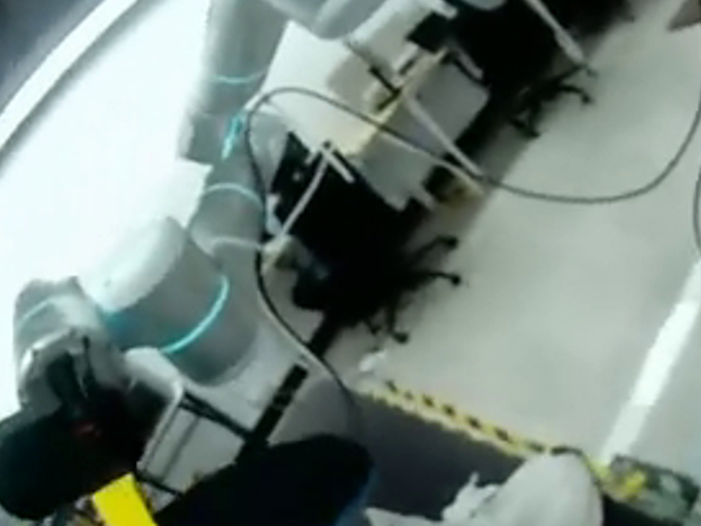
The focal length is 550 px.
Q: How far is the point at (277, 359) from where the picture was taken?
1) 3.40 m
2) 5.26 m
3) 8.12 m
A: 1
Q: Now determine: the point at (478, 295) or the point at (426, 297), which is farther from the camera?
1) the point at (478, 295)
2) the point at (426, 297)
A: 2
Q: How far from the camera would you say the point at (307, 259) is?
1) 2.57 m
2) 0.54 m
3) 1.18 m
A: 1
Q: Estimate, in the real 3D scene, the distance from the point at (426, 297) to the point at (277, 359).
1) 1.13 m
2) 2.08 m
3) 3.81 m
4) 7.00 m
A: 1
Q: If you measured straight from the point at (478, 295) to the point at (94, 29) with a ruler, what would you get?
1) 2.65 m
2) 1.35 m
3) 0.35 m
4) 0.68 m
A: 1
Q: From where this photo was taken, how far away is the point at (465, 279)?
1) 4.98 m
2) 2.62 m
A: 2
